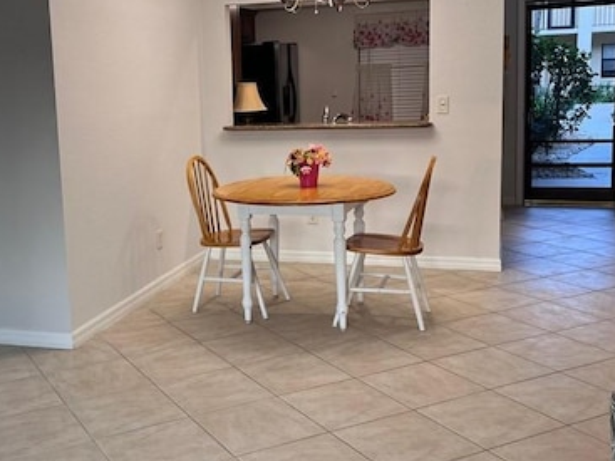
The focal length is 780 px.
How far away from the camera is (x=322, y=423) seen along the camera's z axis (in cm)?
306

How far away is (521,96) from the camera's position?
25.1ft

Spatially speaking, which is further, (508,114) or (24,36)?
(508,114)

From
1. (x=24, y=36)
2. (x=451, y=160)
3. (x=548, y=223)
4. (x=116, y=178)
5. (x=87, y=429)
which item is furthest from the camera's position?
(x=548, y=223)

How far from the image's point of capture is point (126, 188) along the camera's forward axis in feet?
14.6

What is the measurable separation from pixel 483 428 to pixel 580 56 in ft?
18.5

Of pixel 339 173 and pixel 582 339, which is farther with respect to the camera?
pixel 339 173

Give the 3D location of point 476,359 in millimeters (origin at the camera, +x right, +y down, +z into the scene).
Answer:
(776, 595, 3732)

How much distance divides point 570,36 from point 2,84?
579 centimetres

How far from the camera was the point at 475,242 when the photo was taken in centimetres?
532

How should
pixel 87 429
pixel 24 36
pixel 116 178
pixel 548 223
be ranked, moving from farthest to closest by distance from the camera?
pixel 548 223, pixel 116 178, pixel 24 36, pixel 87 429

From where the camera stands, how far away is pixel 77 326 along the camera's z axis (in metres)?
3.95

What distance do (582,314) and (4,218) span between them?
3111 mm

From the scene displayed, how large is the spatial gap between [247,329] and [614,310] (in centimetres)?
201

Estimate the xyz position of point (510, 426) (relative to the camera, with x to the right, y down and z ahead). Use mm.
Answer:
(754, 733, 3049)

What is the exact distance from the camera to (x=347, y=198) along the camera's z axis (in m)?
3.99

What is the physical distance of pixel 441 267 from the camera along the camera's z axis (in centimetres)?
539

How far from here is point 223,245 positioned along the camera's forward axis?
14.2 feet

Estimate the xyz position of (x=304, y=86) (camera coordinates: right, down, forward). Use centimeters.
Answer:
(-3, -126, 678)

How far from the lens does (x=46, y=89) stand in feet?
12.0

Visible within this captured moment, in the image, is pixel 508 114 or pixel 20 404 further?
pixel 508 114

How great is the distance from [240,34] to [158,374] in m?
3.09

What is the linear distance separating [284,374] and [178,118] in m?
2.29
